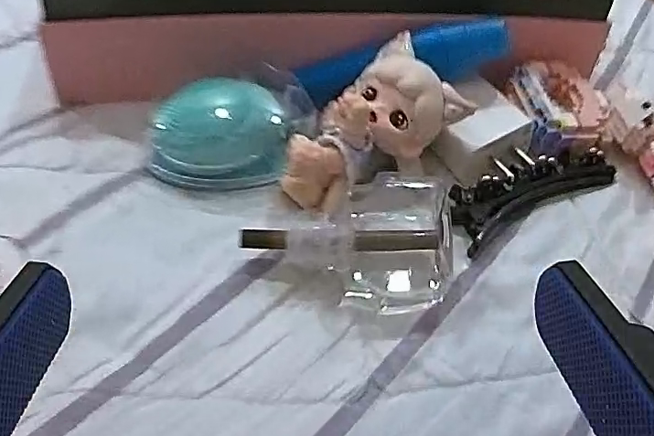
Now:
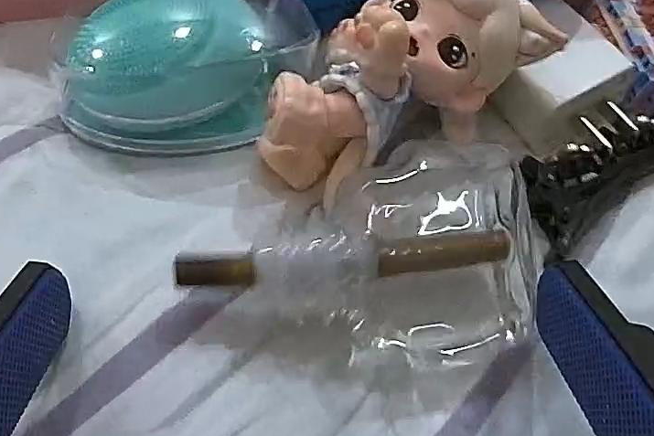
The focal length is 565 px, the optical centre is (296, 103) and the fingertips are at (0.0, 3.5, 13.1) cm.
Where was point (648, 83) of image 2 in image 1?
[546, 133]
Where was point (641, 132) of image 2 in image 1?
[539, 166]
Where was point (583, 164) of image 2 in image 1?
[493, 189]
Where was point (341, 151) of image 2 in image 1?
[332, 183]
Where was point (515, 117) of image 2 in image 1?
[446, 159]
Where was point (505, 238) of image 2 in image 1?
[437, 234]
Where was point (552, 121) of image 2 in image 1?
[471, 161]
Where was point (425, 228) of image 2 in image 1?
[386, 228]
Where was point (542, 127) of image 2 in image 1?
[465, 165]
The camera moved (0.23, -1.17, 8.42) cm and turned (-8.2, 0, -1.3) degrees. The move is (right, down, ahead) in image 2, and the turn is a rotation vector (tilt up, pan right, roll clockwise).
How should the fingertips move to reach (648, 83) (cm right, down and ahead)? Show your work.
Match in image 1: (546, 133)
Lens distortion: too large to triangulate
Depth by eye ~ 15.3 cm
Right of the camera ~ 11.1 cm
Down from the camera ~ -0.6 cm
Offset = (right, down, depth) - fingertips = (11.1, -0.6, 15.3) - (0.0, 3.5, 13.1) = (11.1, -4.1, 2.2) cm
Between the fingers? no
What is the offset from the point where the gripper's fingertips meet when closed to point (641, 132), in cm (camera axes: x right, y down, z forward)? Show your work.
Match in image 1: (539, 166)
Lens distortion: too large to triangulate
Depth by eye ~ 14.7 cm
Right of the camera ~ 10.4 cm
Down from the camera ~ 0.9 cm
Offset = (right, down, depth) - fingertips = (10.4, 0.9, 14.7) - (0.0, 3.5, 13.1) = (10.4, -2.6, 1.6) cm
Between the fingers? no
